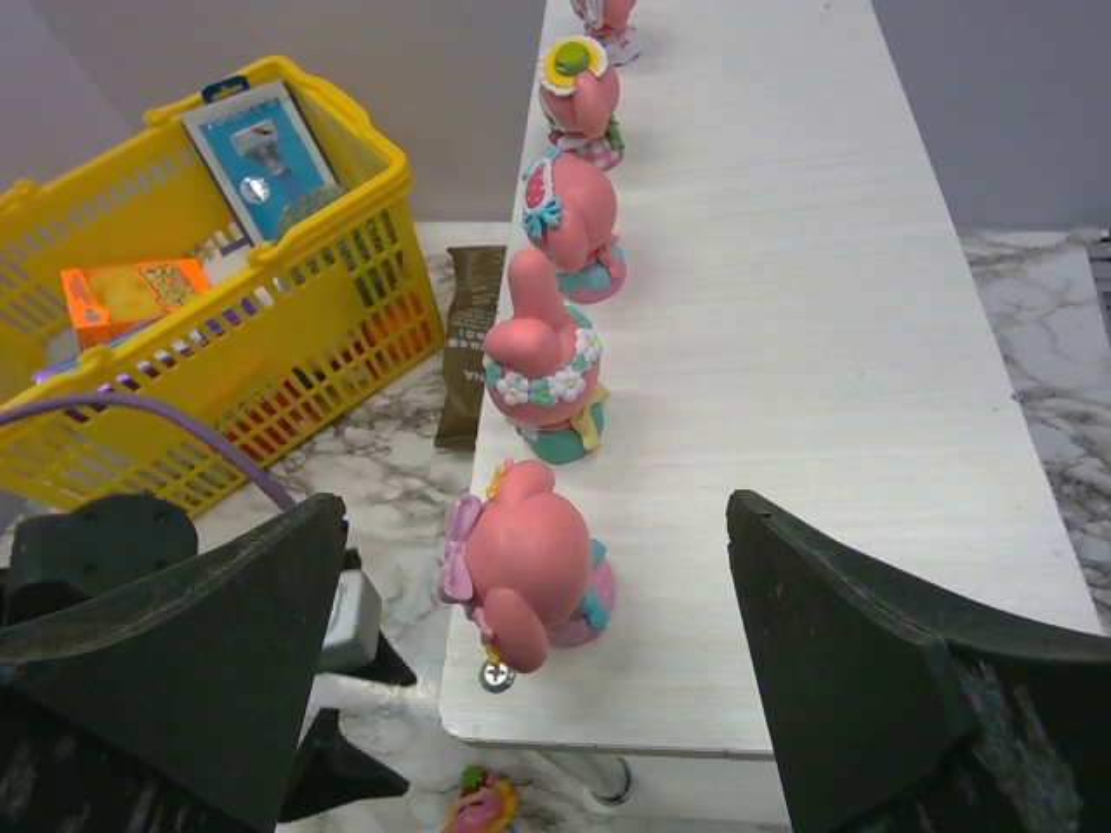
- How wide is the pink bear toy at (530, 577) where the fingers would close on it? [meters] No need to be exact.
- around 0.04m
